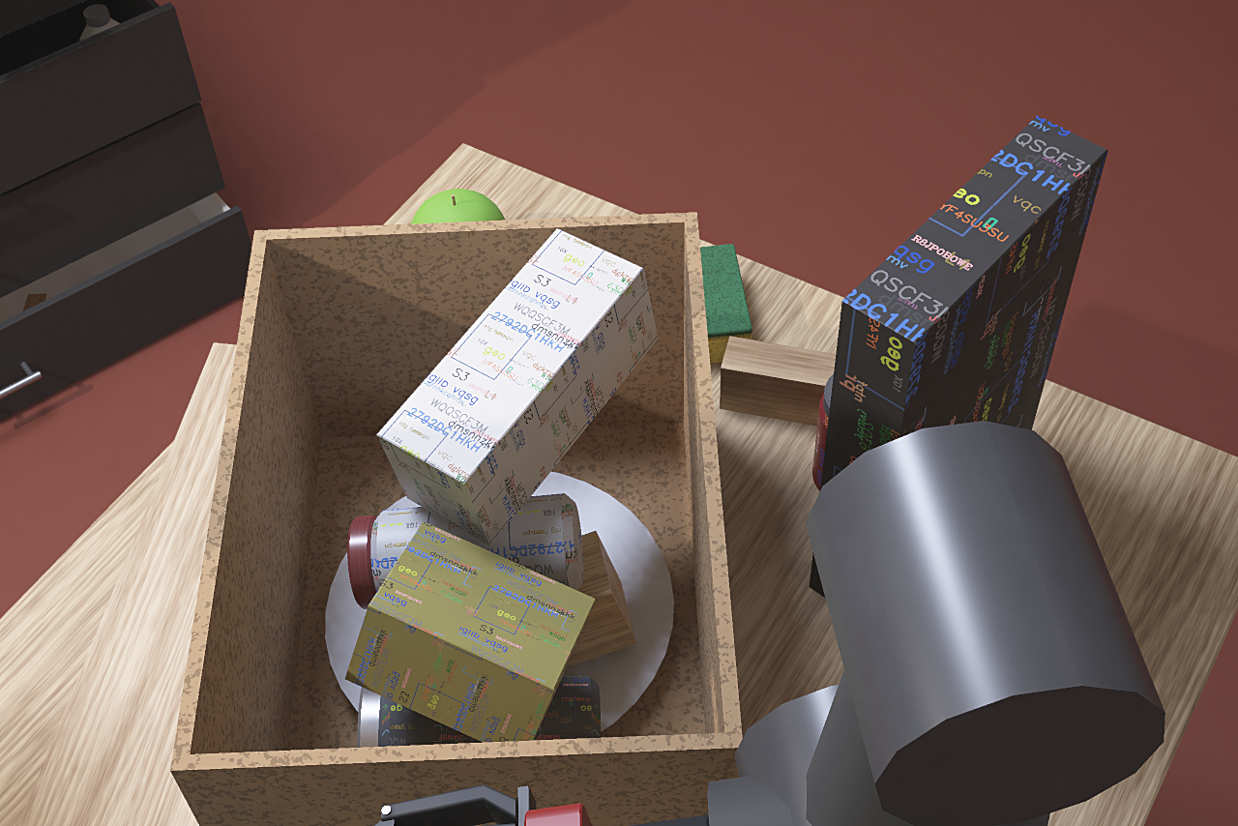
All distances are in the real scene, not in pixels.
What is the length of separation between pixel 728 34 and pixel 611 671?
179.0cm

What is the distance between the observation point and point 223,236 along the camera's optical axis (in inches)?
88.65

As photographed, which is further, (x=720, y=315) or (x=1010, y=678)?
(x=720, y=315)

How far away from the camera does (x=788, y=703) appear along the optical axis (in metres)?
0.73

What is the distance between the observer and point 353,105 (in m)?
2.61

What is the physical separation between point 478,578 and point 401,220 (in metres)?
0.54

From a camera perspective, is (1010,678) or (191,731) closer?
(1010,678)

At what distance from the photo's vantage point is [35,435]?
7.229 ft

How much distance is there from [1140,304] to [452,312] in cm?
142.6

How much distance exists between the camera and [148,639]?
3.802 feet

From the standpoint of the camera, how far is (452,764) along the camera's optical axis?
33.69 inches

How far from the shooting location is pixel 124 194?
2152mm

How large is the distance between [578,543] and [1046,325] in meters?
0.35

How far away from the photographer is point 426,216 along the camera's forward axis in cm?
132.6

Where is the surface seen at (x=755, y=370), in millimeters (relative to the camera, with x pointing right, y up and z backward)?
(104, 32, -1239)

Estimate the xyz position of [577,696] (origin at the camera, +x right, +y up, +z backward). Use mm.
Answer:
(-26, -177, -1014)

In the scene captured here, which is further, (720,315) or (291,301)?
(720,315)

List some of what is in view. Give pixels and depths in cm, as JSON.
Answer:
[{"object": "box", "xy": [468, 637], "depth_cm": 92.1}]
